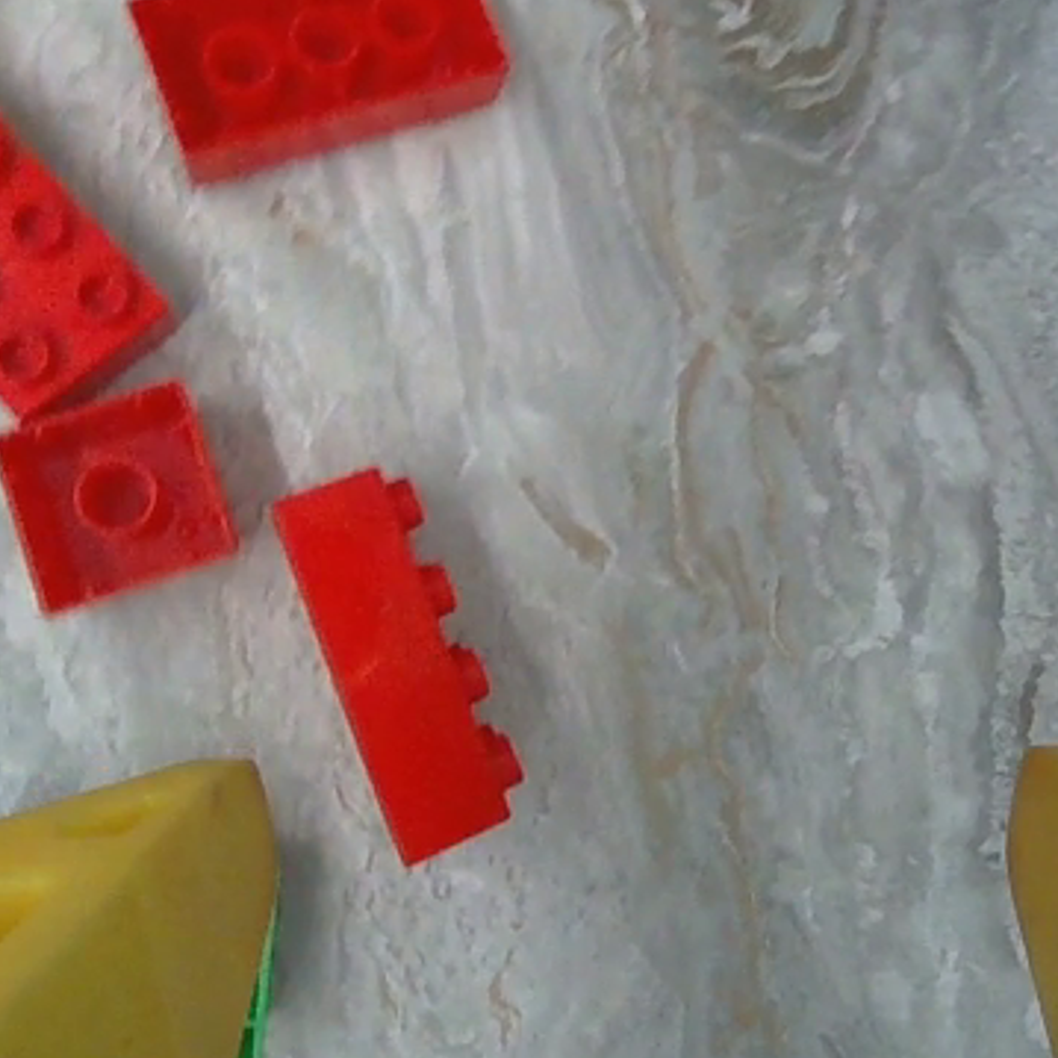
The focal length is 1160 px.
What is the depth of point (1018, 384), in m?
0.270
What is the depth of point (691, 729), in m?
0.234
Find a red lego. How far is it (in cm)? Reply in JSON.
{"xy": [316, 54], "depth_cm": 22.0}
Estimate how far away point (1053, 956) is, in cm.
8.6
